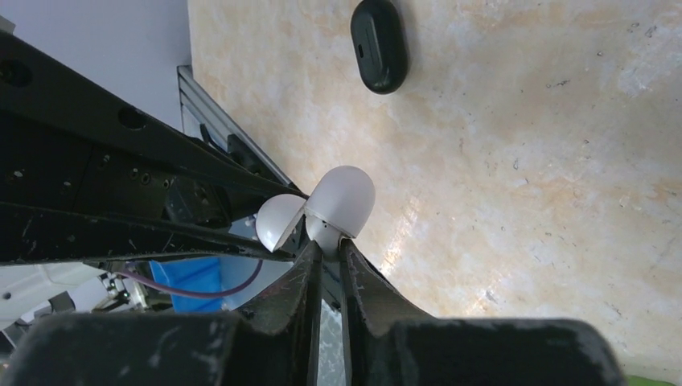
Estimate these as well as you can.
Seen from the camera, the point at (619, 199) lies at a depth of 7.1 inches.
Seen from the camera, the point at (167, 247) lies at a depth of 5.3 inches.
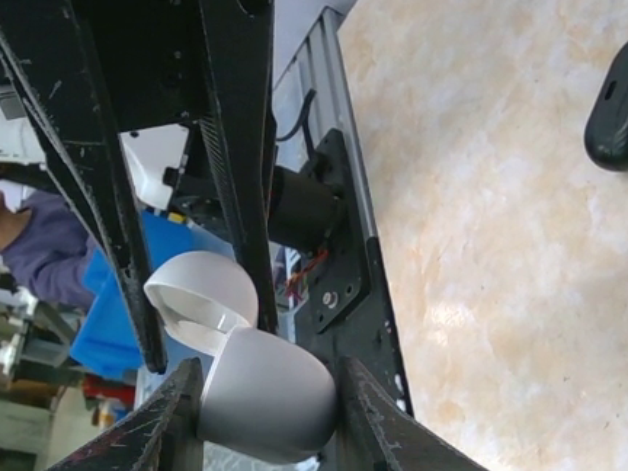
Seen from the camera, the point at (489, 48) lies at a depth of 17.4 inches.
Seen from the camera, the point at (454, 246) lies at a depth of 16.0 inches.
